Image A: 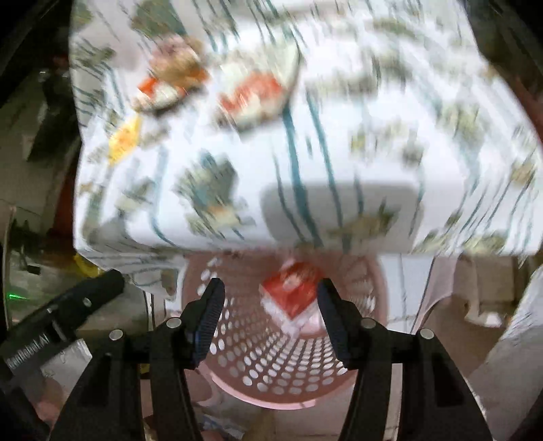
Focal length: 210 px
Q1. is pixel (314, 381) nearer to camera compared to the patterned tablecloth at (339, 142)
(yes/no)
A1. No.

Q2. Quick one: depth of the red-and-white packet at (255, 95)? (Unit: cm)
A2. 13.1 centimeters.

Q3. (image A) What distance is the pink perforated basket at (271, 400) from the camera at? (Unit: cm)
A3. 17.7 centimeters.

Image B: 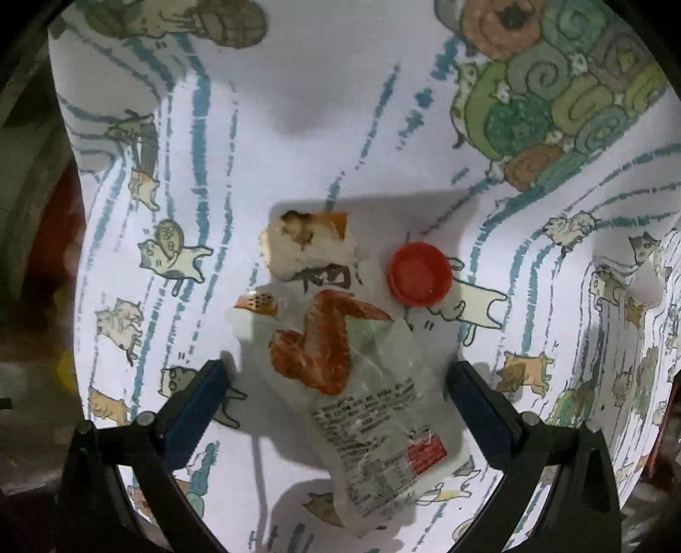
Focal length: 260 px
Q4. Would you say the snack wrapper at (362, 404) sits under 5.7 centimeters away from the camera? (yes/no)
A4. No.

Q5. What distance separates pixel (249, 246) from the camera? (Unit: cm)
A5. 12.1 centimeters.

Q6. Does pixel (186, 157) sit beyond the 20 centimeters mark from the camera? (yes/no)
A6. No.

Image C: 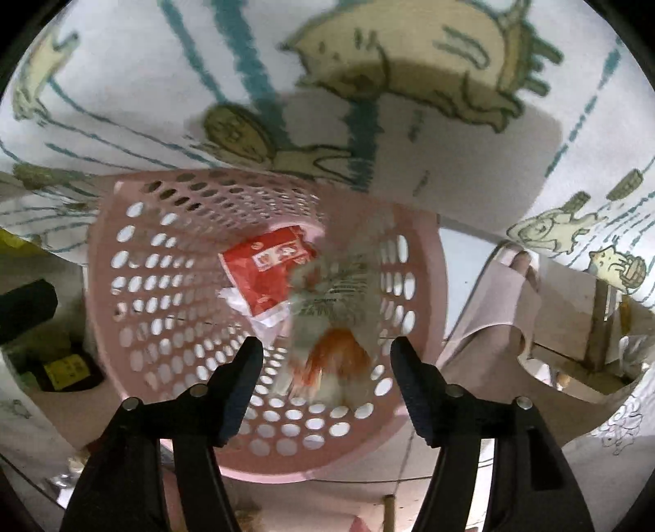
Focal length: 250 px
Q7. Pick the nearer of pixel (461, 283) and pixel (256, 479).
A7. Pixel (256, 479).

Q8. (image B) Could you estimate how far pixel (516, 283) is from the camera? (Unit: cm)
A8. 11.8 centimeters.

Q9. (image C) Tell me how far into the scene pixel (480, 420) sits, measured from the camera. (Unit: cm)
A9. 5.9 centimeters.

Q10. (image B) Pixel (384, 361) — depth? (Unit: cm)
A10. 10.5 centimeters.

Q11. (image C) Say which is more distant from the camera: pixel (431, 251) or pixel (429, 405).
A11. Pixel (431, 251).

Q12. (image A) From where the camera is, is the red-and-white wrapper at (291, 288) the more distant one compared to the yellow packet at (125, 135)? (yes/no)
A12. Yes.

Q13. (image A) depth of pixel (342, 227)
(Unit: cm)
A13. 11.7 centimeters.

